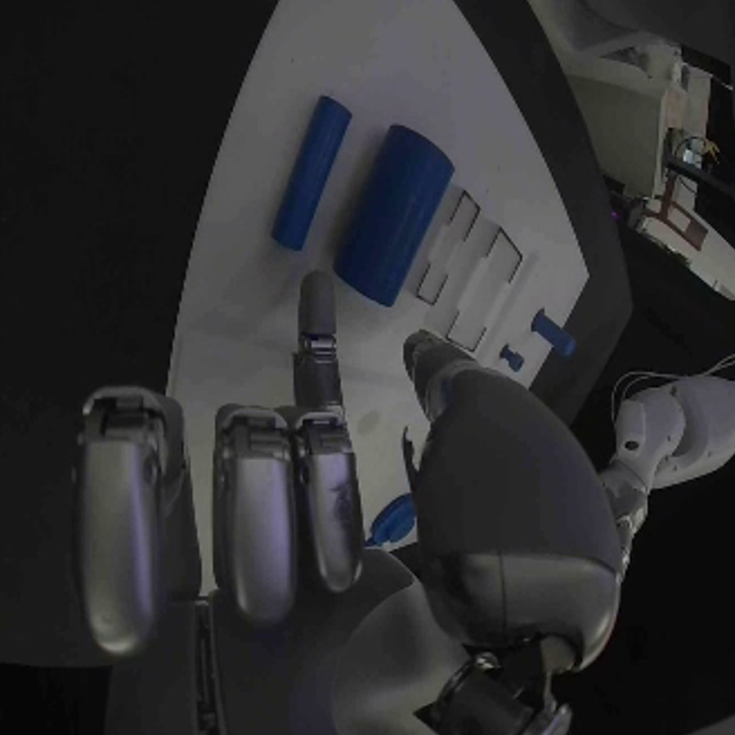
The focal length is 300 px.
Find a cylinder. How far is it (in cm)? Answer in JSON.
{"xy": [408, 178], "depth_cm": 11.2}
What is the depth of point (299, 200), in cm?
11.1
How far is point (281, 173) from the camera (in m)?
0.114
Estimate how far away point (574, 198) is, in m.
0.222
